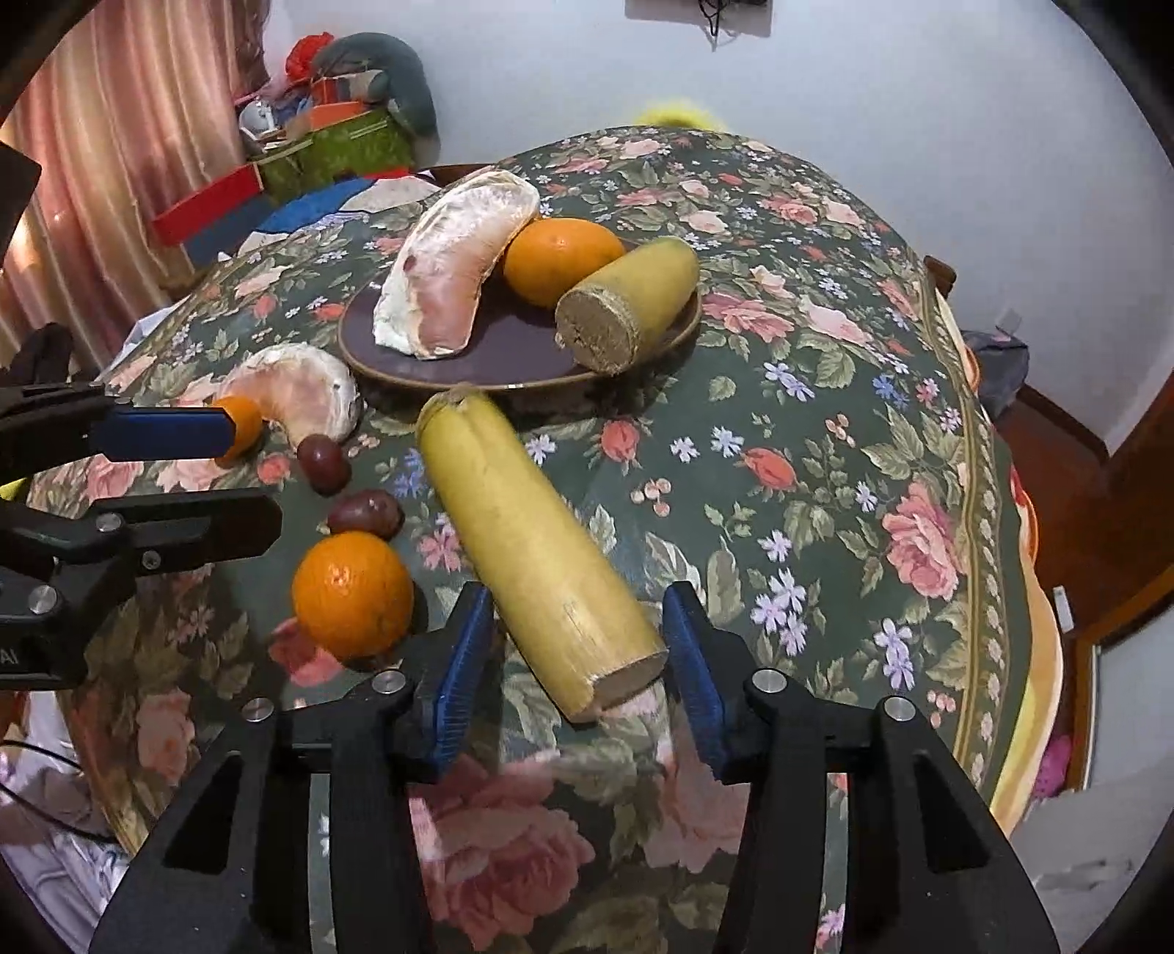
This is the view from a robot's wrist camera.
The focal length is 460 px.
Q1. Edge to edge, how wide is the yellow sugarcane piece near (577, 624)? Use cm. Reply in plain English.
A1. Best guess: 3.1cm.

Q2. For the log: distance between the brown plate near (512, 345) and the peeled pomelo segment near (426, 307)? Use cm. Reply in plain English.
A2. 4.6cm or so.

